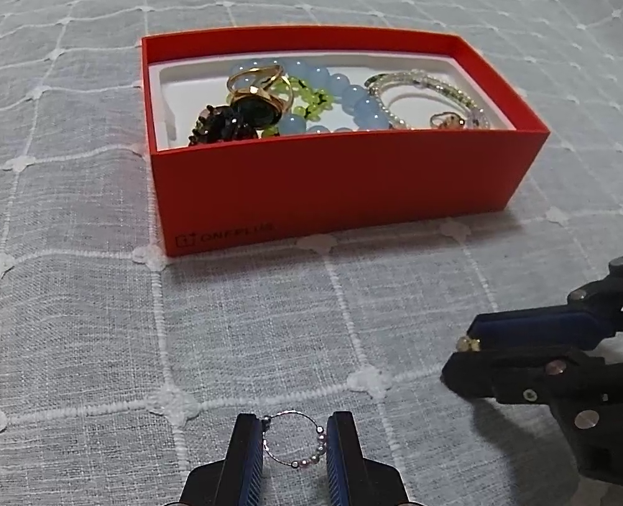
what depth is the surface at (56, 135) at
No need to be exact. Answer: 23 cm
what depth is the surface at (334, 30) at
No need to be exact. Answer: 22 cm
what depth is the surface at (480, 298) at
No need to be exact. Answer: 20 cm
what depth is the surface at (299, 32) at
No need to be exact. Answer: 22 cm
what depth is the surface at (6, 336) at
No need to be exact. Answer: 15 cm
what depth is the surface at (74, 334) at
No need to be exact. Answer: 15 cm
